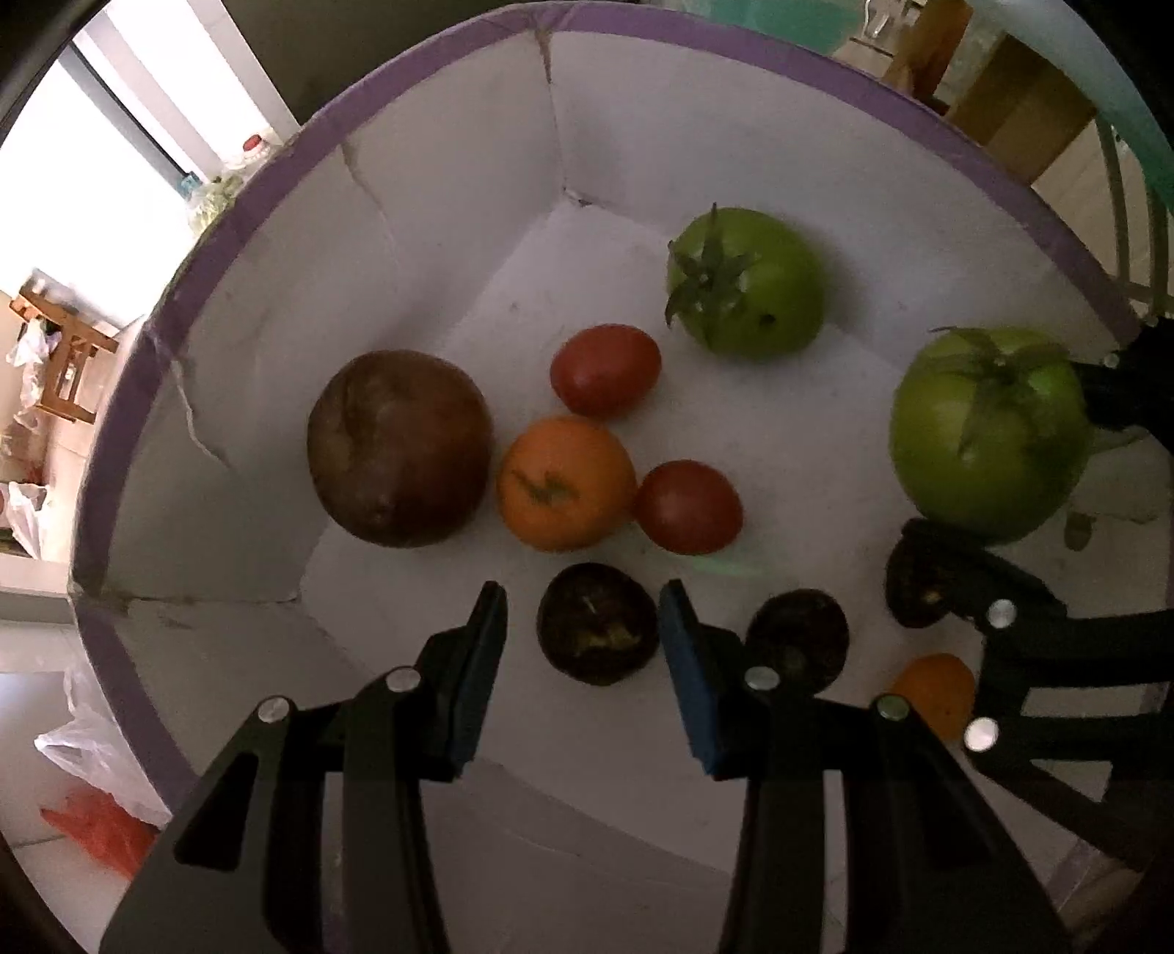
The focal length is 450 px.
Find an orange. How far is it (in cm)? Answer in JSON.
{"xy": [569, 475], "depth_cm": 13.1}
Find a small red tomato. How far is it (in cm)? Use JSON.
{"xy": [609, 365], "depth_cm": 15.6}
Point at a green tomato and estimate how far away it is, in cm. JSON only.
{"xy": [743, 276], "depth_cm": 13.9}
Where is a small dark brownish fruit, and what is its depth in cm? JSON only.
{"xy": [401, 428], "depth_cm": 12.2}
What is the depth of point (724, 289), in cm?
14.3
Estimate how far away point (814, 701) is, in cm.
7.1
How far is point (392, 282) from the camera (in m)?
0.147
